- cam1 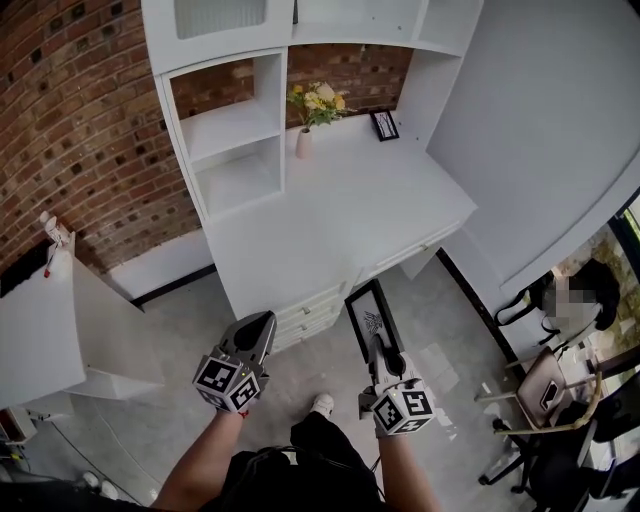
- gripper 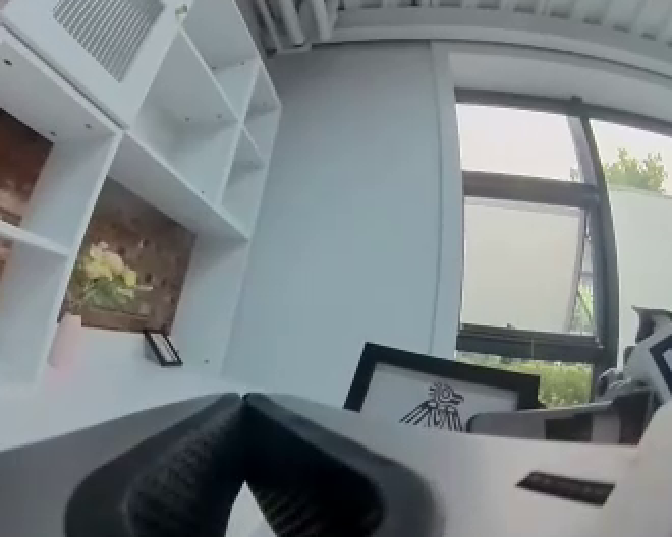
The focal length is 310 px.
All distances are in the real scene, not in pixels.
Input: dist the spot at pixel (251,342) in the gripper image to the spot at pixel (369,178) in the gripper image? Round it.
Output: 0.9 m
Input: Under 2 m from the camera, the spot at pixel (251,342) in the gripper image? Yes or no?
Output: Yes
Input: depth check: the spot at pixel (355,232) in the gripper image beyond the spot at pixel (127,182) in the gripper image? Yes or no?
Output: Yes
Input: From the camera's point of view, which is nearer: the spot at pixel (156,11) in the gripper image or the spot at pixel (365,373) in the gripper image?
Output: The spot at pixel (365,373) in the gripper image
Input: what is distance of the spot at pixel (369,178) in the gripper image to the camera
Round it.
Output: 1.4 m
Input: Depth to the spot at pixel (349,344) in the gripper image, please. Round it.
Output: 1.3 m
